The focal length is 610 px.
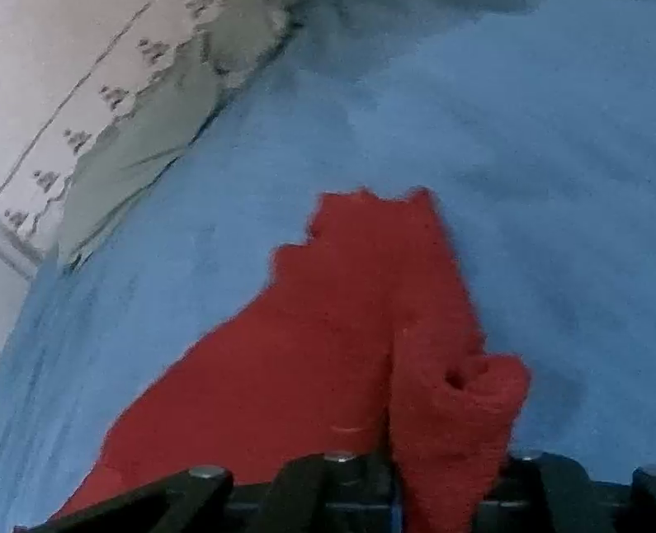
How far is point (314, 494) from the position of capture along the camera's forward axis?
0.086m

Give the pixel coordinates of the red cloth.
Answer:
(442,435)

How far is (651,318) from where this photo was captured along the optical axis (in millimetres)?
160

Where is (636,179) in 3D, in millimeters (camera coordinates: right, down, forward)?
(111, -33, 202)

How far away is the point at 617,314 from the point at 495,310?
52 millimetres

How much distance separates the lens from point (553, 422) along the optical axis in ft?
0.537

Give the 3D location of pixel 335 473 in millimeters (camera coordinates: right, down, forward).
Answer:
(1, 34, 98)

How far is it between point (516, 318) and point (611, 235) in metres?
0.044

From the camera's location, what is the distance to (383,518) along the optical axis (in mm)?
92

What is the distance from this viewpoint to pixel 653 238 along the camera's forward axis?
179 mm

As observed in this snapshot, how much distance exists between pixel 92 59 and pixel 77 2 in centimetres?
15.1

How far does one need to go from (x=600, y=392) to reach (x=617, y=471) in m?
0.027

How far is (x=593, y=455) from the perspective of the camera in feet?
0.478

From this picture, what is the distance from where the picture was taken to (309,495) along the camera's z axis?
0.281 feet

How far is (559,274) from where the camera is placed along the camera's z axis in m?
0.202
